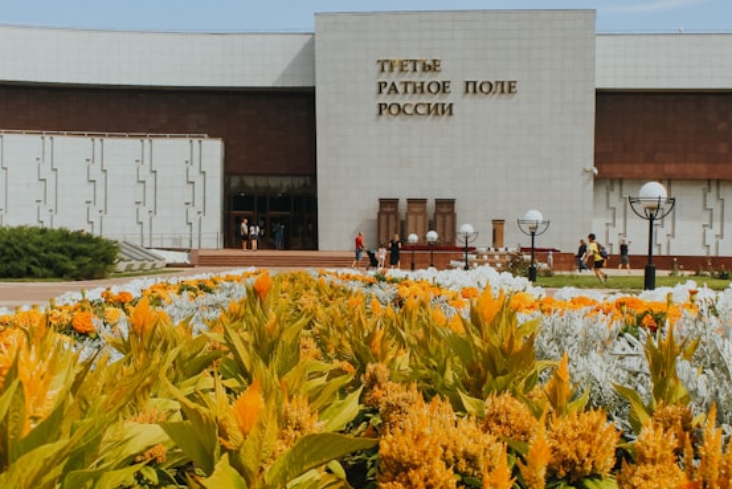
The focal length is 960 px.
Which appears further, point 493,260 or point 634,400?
point 493,260

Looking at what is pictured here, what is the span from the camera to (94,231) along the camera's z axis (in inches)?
1486

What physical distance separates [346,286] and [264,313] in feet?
15.5

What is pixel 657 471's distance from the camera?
2.19 m

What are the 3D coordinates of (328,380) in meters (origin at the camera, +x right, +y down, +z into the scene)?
(-0.12, 0.43, 2.98)

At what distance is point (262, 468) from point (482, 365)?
144 cm

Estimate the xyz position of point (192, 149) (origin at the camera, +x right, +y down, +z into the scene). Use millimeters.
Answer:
(-6922, -3786, 38489)

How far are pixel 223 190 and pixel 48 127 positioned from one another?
795 cm

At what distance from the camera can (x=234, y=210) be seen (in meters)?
42.6

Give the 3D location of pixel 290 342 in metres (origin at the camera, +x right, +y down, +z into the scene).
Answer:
(-0.28, 0.36, 3.51)

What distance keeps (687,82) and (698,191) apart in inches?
178

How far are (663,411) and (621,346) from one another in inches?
72.5

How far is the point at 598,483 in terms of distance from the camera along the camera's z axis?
2.43m

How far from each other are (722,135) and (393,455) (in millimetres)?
41455

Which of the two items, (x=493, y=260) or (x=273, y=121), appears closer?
(x=493, y=260)

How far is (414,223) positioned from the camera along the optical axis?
39511 millimetres

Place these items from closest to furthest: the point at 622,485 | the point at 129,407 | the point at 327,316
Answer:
the point at 622,485 → the point at 129,407 → the point at 327,316

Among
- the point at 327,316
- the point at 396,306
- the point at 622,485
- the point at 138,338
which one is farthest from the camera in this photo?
the point at 396,306

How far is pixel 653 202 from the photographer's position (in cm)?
1507

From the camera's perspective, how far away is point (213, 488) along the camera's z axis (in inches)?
74.3

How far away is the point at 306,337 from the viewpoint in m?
4.77

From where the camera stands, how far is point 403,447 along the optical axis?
2144 millimetres

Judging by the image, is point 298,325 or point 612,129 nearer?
point 298,325
